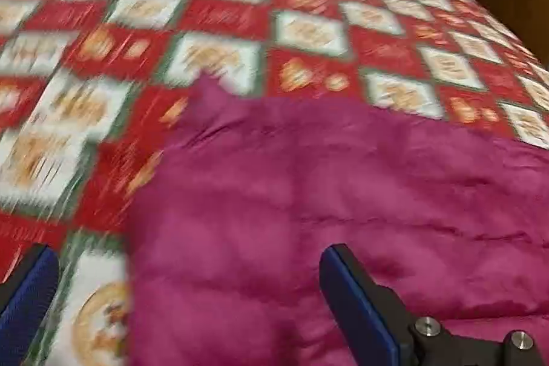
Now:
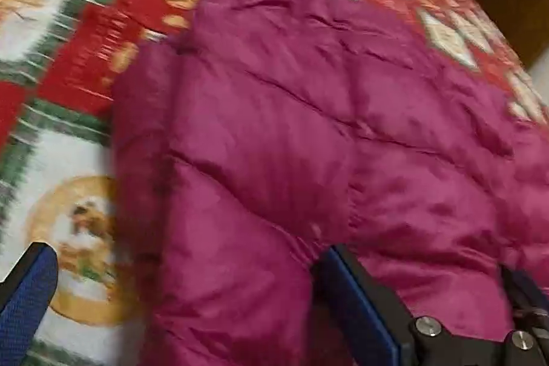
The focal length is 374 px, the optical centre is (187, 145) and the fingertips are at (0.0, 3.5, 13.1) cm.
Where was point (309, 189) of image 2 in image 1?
[254, 269]
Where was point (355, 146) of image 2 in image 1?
[297, 228]
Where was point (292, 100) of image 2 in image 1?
[241, 204]
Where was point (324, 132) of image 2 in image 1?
[270, 222]
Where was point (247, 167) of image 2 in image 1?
[200, 264]
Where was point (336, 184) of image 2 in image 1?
[279, 262]
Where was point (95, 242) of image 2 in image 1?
[124, 330]
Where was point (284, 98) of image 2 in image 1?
[234, 204]
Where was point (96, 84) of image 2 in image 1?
[116, 212]
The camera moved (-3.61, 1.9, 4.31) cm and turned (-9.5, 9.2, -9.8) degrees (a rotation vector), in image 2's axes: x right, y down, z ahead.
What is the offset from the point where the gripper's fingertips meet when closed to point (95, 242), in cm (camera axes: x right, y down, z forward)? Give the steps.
Match in image 1: (124, 330)
Lens distortion: too large to triangulate
Estimated depth ≈ 11.4 cm
Right of the camera ≈ -2.9 cm
Down from the camera ≈ 3.1 cm
Offset = (right, down, depth) − fingertips = (-2.9, 3.1, 11.4) − (0.0, 3.5, 13.1) = (-2.9, -0.4, -1.7) cm
Between the fingers? maybe
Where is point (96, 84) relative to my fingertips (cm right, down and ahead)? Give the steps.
Match in image 1: (116, 212)
Lens distortion: small
Without the rotation = (116, 212) rotated by (9.5, -9.2, 9.8) degrees = (47, 132)
Shift in x = 47 − 96 = -49 px
Pixels from centre = 47 − 187 = -140 px
Depth = (focal length × move right − pixels from centre × move ahead) ÷ shift = (374 × (-3.61) − (-140) × 4.31) ÷ (-49) = (-1350.14 − (-603.4)) ÷ (-49) = -746.74 ÷ (-49) = 15.2 cm
Right of the camera ≈ -3.8 cm
Down from the camera ≈ -2.6 cm
Offset = (right, down, depth) − fingertips = (-3.8, -2.6, 15.2) − (0.0, 3.5, 13.1) = (-3.8, -6.1, 2.1) cm
Between the fingers? no
